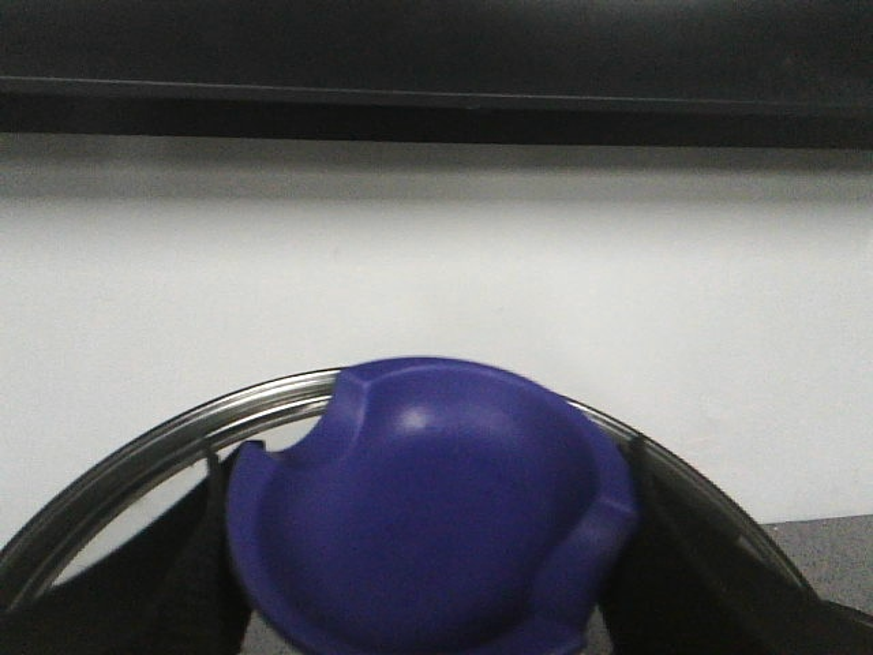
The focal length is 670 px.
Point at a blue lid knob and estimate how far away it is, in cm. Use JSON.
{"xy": [453, 512], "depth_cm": 10.9}
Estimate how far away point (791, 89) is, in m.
0.336
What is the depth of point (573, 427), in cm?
11.6
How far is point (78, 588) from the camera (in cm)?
7.1
